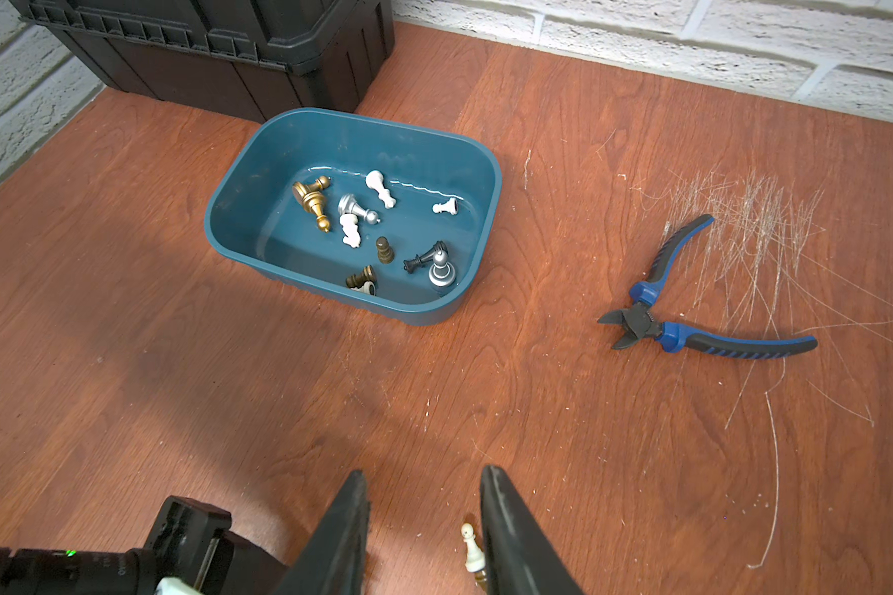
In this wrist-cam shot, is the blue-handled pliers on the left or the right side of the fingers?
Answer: right
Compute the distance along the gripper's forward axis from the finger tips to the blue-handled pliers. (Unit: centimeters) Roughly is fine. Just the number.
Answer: 16
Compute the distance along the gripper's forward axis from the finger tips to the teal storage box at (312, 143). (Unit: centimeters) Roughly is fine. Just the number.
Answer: 33
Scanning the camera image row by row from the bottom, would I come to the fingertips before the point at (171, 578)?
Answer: no
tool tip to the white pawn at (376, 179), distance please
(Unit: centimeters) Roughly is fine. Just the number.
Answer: 31
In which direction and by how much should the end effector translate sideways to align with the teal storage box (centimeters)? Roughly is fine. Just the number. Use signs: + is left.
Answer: 13
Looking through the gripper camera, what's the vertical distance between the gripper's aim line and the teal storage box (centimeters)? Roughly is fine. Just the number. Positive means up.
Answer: 6
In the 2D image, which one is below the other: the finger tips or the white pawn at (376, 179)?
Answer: the finger tips
